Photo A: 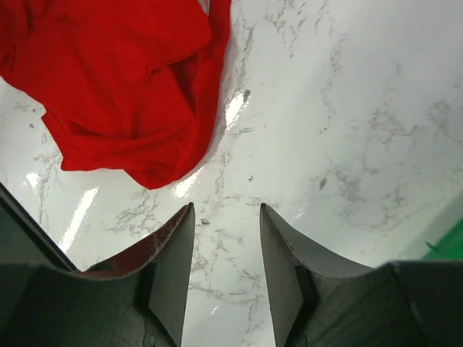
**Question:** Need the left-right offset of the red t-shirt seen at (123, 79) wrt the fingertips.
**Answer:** Left by 134 millimeters

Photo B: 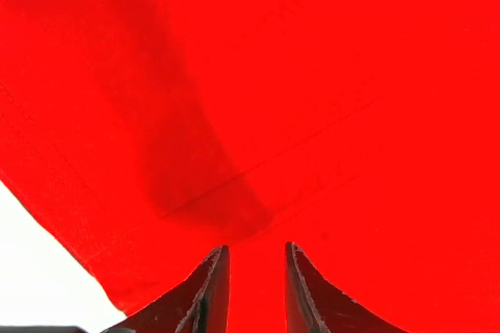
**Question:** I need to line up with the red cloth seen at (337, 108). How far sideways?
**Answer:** Right by 30 millimeters

